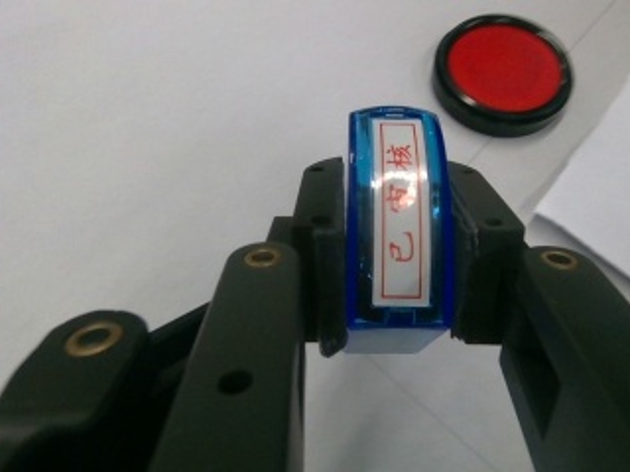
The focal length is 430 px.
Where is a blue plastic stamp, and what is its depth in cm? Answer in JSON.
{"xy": [400, 225], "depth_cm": 9.7}
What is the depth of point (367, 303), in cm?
9.6
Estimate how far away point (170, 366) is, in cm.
7.1
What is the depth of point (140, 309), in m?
0.17
